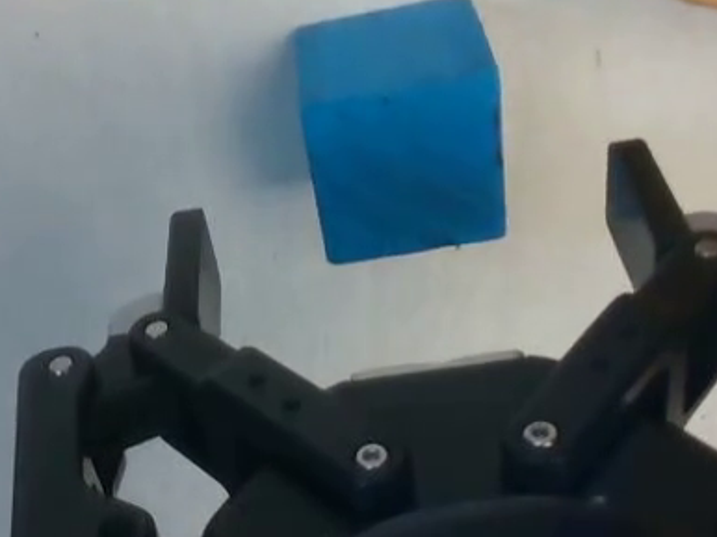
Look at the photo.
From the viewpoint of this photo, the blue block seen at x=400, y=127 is 28 cm away.
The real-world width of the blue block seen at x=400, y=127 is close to 5 cm.
